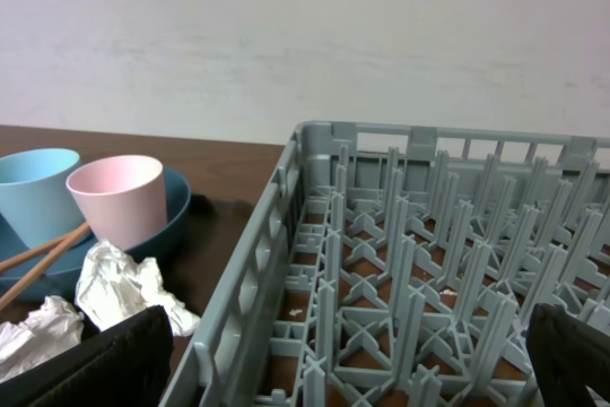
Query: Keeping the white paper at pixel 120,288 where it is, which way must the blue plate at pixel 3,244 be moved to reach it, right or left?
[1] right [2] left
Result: 1
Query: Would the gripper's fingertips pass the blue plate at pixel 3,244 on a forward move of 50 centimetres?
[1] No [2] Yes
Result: 2
